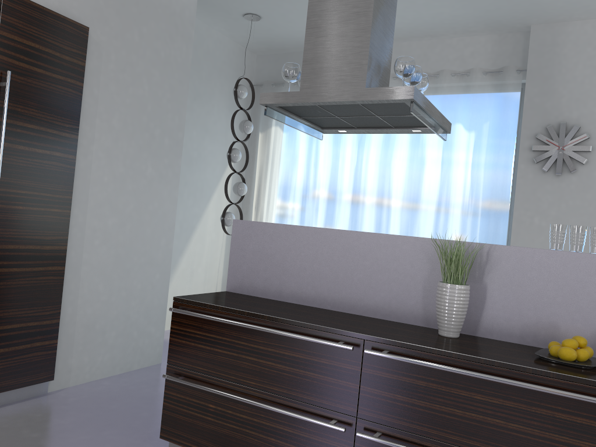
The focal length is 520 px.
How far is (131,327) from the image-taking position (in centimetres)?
414

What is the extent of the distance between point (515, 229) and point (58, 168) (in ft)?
13.5

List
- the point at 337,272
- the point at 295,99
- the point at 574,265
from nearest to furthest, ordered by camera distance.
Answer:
the point at 574,265 < the point at 337,272 < the point at 295,99

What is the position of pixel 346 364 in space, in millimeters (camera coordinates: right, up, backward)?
(214, -623, -2278)

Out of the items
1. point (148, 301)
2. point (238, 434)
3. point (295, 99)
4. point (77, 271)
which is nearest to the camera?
point (238, 434)

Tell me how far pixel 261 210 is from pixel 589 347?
15.9ft

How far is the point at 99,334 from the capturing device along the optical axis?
3863mm

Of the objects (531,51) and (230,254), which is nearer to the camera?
(230,254)

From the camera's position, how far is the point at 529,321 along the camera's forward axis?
2.37m

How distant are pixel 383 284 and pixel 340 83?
1166 mm

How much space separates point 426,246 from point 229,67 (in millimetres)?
4517

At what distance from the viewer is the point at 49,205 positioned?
3348 millimetres

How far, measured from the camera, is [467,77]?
5456 mm

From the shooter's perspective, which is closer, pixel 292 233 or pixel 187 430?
pixel 187 430

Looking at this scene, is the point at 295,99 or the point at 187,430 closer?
the point at 187,430

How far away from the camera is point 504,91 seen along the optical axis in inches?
206

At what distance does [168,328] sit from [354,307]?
3.56 meters

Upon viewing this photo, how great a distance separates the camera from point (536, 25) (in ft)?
16.7

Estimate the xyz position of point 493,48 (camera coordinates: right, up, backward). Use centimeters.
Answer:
(205, 184, -540)

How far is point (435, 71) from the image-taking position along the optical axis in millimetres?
5689

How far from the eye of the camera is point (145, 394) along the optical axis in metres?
3.66

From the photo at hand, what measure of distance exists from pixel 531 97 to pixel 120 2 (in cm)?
384

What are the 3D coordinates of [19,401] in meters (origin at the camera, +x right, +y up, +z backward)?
(-1.79, -1.14, -3.31)
